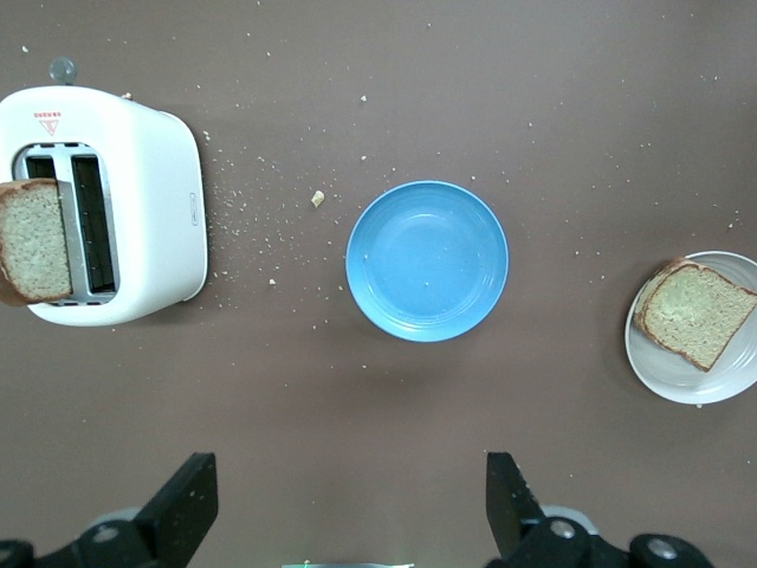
the toaster side-to-side offset from the jaws (inches; positive means right)	-8.4
sideways alignment to the empty blue plate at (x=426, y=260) (inches; count right as positive)	2.6
remaining end effector advance to the toaster (inches)	11.7
